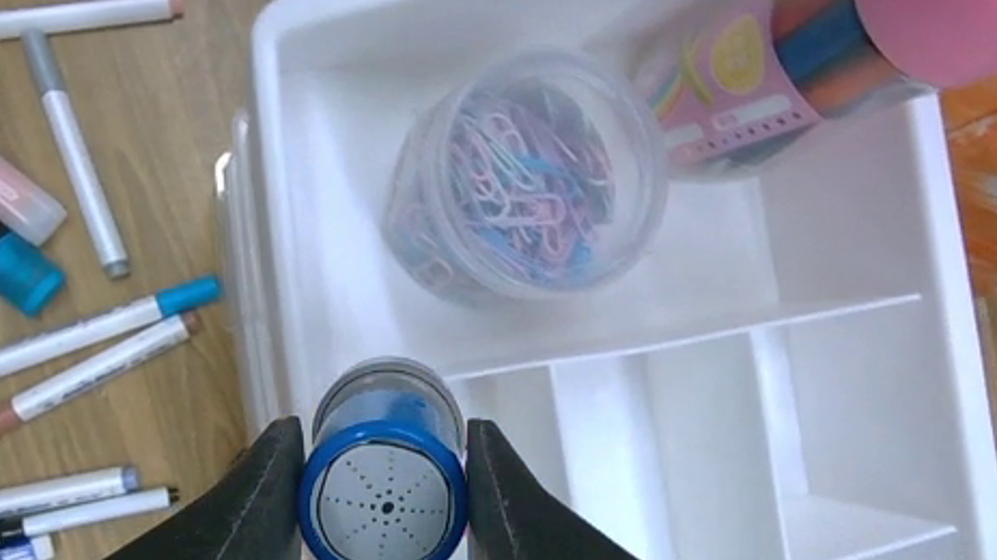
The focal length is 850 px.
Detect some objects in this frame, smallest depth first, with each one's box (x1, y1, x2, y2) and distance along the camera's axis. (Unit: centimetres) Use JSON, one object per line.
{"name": "clear paper clip container", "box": [383, 50, 665, 304], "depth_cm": 21.1}
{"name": "gray marker", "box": [22, 30, 129, 280], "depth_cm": 40.5}

